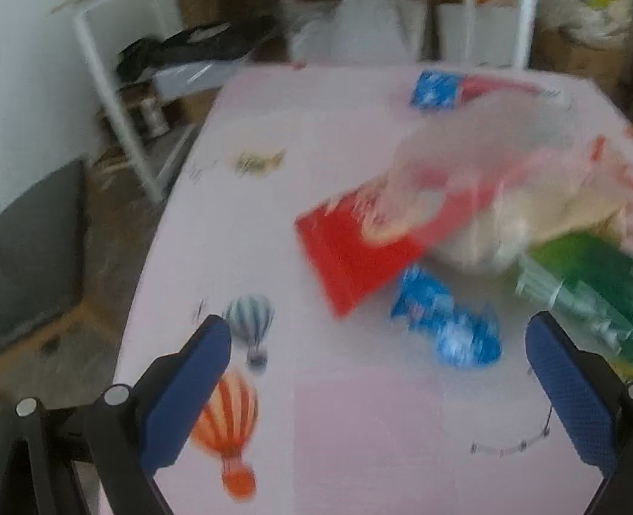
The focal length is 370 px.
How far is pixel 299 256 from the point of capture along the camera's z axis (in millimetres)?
307

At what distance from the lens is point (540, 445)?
0.176 metres

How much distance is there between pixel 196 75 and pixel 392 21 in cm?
71.3

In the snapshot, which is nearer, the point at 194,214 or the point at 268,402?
the point at 268,402

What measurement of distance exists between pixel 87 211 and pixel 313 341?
0.501 m

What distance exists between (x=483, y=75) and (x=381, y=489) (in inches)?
21.54

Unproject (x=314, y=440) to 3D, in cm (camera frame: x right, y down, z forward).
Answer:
(-0.5, 11.4, 21.1)

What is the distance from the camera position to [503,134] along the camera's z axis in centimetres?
20.0

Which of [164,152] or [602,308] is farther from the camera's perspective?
[164,152]

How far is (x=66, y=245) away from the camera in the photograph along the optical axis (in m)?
0.470

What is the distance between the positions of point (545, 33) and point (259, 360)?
1.674m

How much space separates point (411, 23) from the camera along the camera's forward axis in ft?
3.631

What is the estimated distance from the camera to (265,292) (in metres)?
0.289

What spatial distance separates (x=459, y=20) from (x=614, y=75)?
72.4 cm

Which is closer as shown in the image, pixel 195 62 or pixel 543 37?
pixel 195 62

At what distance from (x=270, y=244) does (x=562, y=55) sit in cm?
146.5

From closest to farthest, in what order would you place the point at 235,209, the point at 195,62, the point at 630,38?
the point at 235,209 → the point at 195,62 → the point at 630,38

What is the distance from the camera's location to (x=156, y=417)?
2.85 inches

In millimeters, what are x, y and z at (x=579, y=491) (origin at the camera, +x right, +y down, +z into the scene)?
(148, 150, 149)

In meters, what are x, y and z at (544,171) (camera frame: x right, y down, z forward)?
(0.160, -0.059, 0.222)

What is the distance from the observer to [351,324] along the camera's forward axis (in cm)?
25.9

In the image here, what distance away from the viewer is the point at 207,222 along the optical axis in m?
0.352

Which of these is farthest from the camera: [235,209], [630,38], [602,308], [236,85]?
[630,38]
